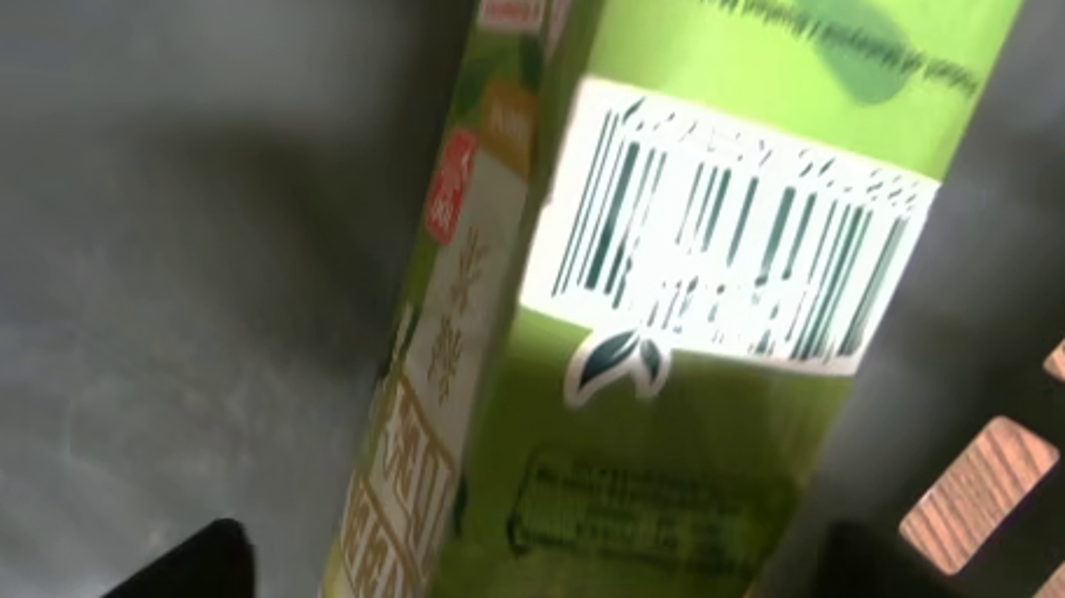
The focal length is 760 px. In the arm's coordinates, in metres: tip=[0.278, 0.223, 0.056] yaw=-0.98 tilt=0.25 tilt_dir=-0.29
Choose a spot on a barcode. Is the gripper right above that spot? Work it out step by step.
Barcode: pixel (729, 232)
Going straight down, the gripper lands at: (514, 562)
Gap right in the picture ≈ 0.014 m
Gap up in the picture ≈ 0.046 m
Picture right, in the arm's axes = (cos(yaw), sin(yaw)) = (cos(-0.98), sin(-0.98)) = (0.557, -0.830)
Picture up, in the arm's axes = (-sin(yaw), cos(yaw)) = (0.830, 0.557)
Move = gap right × picture right + gap up × picture up = 0.014 × (0.557, -0.830) + 0.046 × (0.830, 0.557) = (0.046, 0.014) m
New position = tip + move = (0.278, 0.223) + (0.046, 0.014) = (0.324, 0.237) m
Length of the move = √(0.046² + 0.014²) = 0.048 m
Lined up (within 0.02 m)? 0.048 ≥ 0.02, so no
